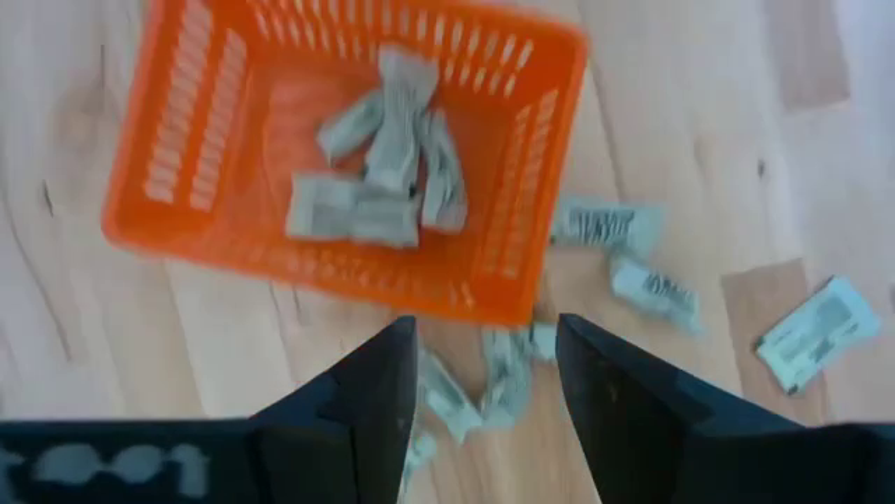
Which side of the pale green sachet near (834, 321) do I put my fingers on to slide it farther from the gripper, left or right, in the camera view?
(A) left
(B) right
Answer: (A) left
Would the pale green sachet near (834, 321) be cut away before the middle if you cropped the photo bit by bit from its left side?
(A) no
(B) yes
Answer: (A) no
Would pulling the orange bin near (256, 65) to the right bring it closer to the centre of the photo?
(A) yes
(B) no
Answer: (A) yes
